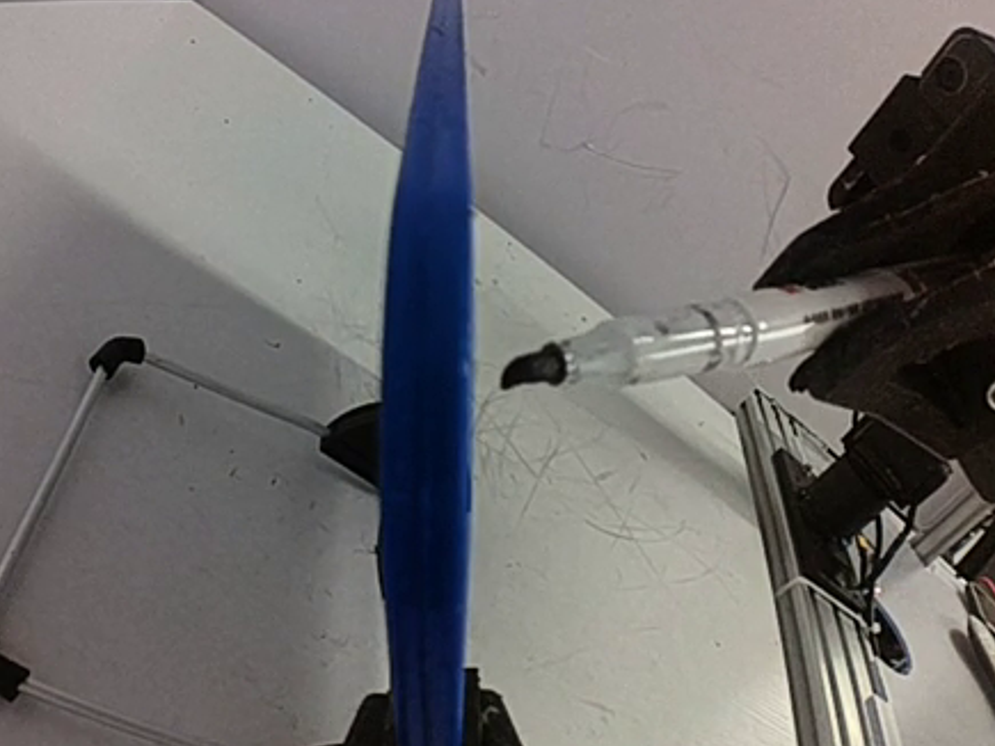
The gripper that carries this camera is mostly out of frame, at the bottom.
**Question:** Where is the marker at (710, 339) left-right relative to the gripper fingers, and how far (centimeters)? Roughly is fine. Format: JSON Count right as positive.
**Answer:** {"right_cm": 3}

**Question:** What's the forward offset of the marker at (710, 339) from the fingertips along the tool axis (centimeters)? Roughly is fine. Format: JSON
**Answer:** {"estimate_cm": 2}

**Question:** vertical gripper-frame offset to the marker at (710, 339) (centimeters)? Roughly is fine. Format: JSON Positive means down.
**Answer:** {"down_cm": -5}

